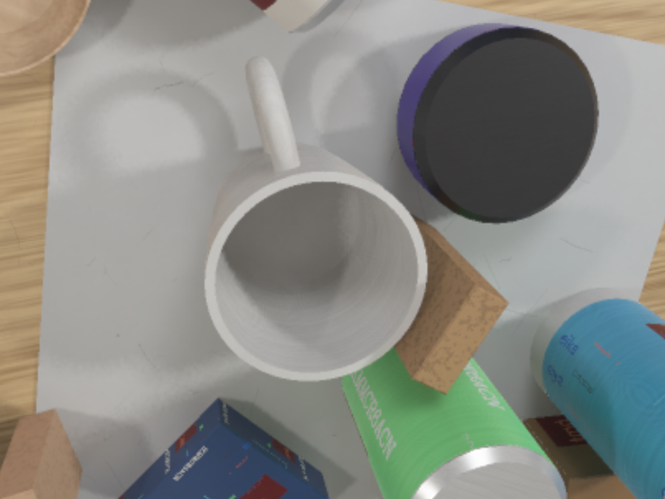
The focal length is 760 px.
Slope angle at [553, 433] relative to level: 90°
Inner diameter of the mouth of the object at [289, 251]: 7.7 cm
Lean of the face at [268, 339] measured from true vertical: 4°
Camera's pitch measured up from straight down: 23°
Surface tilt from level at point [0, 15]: 0°
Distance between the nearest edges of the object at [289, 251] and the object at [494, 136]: 2.0 cm
